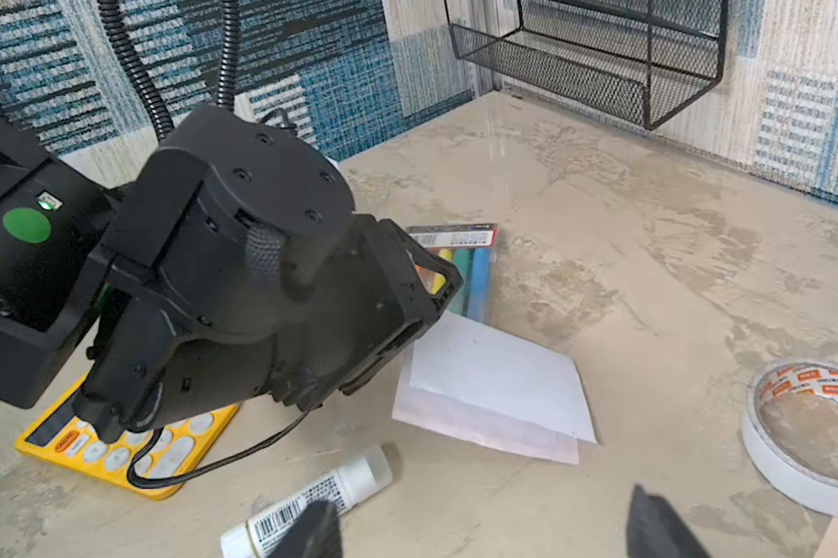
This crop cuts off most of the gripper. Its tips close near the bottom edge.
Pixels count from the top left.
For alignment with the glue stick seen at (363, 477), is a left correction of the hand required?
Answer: yes
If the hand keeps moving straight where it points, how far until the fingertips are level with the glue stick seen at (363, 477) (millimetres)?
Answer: about 185 mm
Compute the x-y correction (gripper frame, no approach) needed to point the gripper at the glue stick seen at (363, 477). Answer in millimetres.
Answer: left by 73 mm / down by 209 mm
